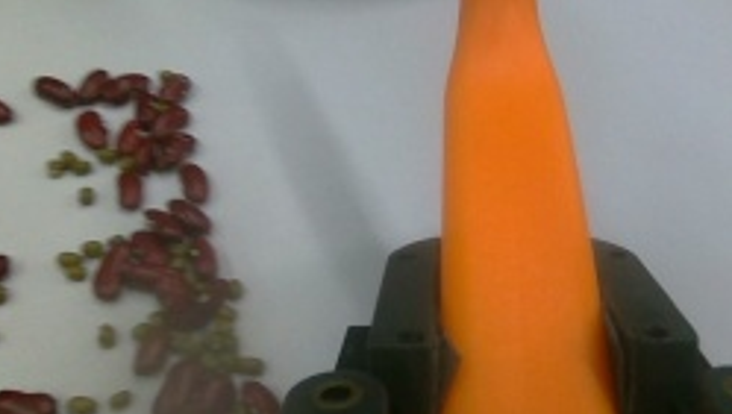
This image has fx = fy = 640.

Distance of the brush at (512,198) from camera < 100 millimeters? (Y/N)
Y

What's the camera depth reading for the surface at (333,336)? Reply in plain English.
The surface at (333,336) is at a depth of 167 millimeters.

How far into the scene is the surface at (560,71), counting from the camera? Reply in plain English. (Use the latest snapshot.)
The distance from the camera to the surface at (560,71) is 254 millimeters.

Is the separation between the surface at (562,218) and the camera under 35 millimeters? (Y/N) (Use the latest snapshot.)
N

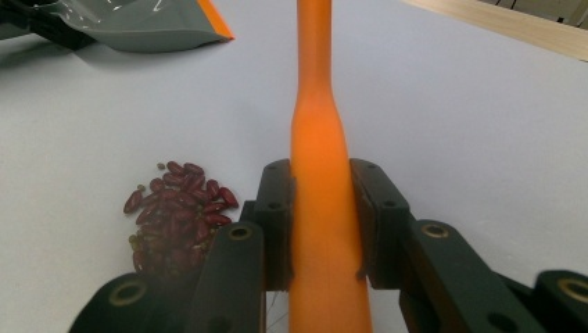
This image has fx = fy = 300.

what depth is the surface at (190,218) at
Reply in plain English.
The image puts the surface at (190,218) at a depth of 174 millimeters.

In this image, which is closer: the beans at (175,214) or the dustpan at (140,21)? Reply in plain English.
Between the beans at (175,214) and the dustpan at (140,21), the one closer to the camera is the beans.

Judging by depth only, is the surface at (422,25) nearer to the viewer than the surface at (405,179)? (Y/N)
N

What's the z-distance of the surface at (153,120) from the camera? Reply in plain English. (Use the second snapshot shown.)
By my estimate, the surface at (153,120) is 238 millimeters from the camera.

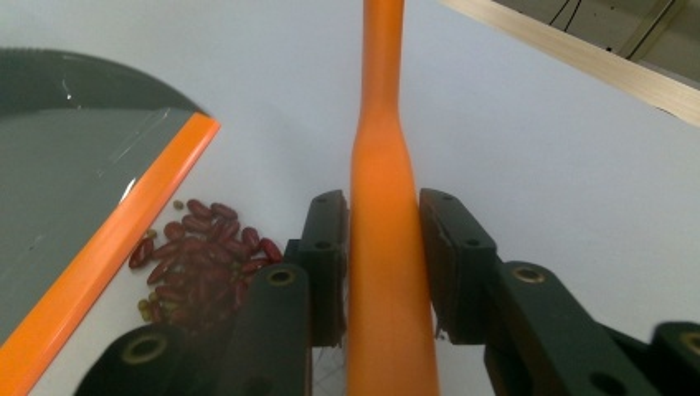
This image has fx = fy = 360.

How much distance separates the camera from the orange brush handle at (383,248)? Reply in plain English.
Measured from the camera, the orange brush handle at (383,248) is 87 millimeters away.

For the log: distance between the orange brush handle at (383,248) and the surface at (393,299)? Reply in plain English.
The Euclidean distance from the orange brush handle at (383,248) to the surface at (393,299) measures 13 millimeters.

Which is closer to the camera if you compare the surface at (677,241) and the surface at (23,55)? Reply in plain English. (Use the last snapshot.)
Of the surface at (677,241) and the surface at (23,55), the camera is closer to the surface at (677,241).

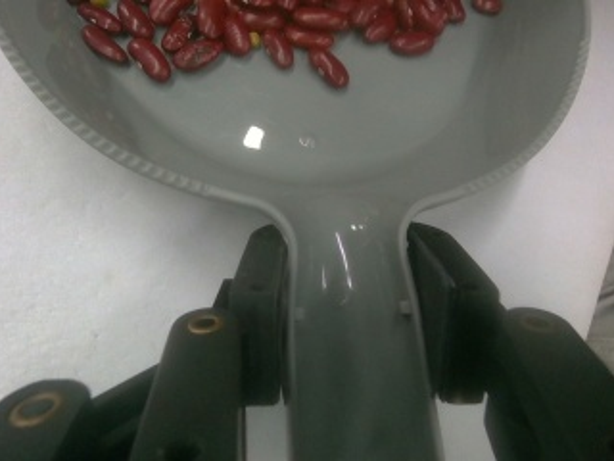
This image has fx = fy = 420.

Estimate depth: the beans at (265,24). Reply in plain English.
From the viewpoint of this photo, the beans at (265,24) are 132 millimeters away.

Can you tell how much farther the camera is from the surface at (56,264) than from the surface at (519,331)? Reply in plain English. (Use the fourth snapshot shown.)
How much farther the surface at (56,264) is than the surface at (519,331) from the camera: 48 millimeters.

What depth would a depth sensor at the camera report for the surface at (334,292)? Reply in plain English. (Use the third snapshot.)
The distance between the lens and the surface at (334,292) is 76 millimeters.

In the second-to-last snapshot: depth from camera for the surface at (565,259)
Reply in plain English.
The depth of the surface at (565,259) is 186 millimeters.

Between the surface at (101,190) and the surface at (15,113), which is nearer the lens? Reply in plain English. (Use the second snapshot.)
Of the surface at (15,113) and the surface at (101,190), the camera is closer to the surface at (101,190).

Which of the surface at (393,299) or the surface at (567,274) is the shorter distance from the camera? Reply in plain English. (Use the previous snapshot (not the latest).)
The nearer to the camera, of the surface at (393,299) and the surface at (567,274), is the surface at (393,299).

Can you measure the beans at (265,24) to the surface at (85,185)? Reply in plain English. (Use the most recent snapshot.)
The segment joining the beans at (265,24) and the surface at (85,185) has a length of 74 millimeters.

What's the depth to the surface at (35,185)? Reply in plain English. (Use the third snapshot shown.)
Looking through the camera, the surface at (35,185) is about 189 millimeters away.

